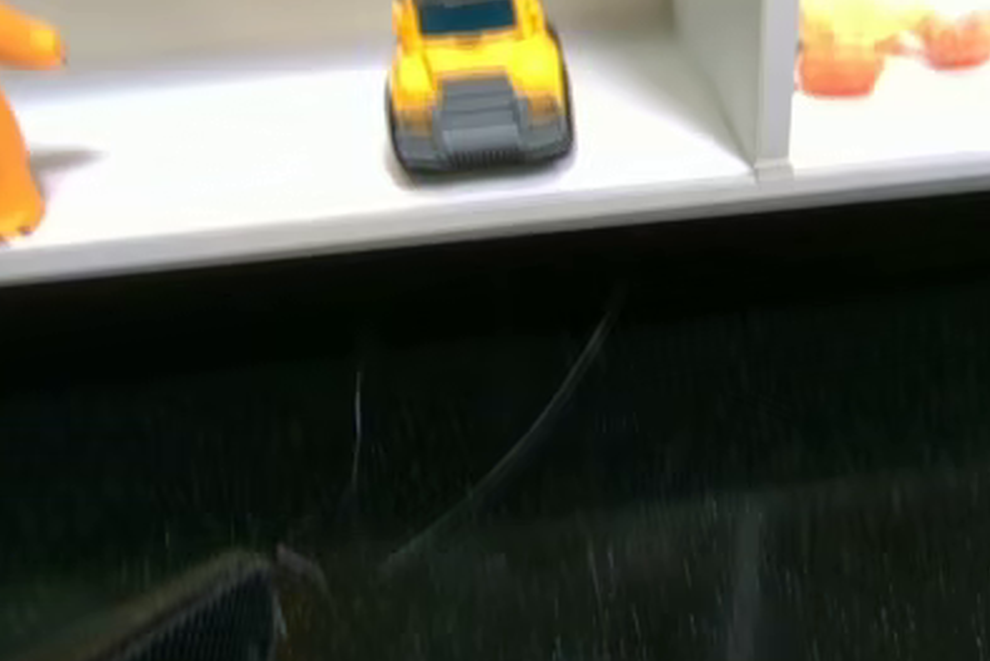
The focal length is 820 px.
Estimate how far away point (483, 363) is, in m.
0.36
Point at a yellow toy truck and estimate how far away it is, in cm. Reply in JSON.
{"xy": [478, 94], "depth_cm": 26.5}
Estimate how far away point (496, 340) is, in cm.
37.3
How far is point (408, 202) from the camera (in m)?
0.28
